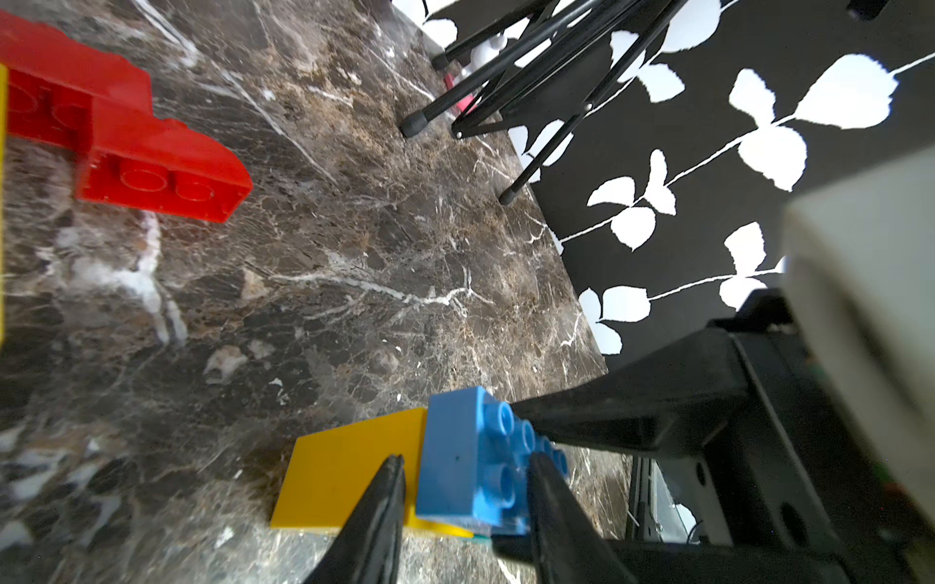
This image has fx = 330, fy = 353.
[request] As the gripper's camera sees it, which way, up or down, to aim at the blue brick?
A) up
B) down
[reply] A)
[request] sideways move needed to align with the blue brick?
[reply] Right: 0.5 centimeters
[request] please estimate depth for the blue brick
A) 21.8 centimeters
B) 8.5 centimeters
C) 13.6 centimeters
D) 5.3 centimeters
[reply] B)
